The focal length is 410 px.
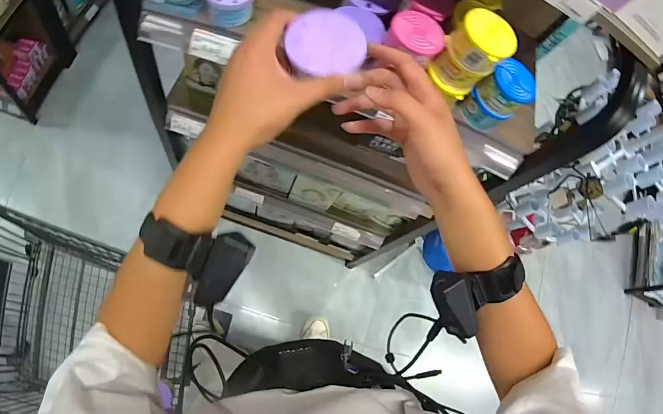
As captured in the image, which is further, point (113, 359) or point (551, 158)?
point (551, 158)

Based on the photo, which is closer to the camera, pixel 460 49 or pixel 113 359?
pixel 113 359

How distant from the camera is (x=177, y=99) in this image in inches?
30.08

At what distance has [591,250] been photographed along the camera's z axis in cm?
180.2

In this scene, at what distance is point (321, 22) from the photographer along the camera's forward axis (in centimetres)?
35.8

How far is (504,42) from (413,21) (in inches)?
4.47

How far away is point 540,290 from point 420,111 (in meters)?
1.790

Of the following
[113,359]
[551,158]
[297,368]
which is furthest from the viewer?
[551,158]

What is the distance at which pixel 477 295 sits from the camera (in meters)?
0.360

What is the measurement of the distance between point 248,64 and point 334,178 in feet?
1.872

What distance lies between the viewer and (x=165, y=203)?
32.1 centimetres

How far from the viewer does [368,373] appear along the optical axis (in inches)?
18.48

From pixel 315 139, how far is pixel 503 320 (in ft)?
1.869

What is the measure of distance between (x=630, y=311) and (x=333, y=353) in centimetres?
222.9

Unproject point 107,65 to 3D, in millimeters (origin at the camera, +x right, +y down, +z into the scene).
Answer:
(-1016, -655, 1560)

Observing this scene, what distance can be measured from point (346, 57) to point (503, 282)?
0.828 feet

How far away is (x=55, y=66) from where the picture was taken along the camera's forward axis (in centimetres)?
143.6

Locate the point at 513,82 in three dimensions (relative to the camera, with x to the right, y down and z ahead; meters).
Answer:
(0.231, -0.164, 0.467)

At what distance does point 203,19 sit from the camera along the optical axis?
1.625ft

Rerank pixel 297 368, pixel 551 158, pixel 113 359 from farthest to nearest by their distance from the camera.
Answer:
pixel 551 158
pixel 297 368
pixel 113 359

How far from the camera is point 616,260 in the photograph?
72.31 inches

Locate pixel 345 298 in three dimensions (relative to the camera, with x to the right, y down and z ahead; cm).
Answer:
(5.3, 34.7, 151.0)
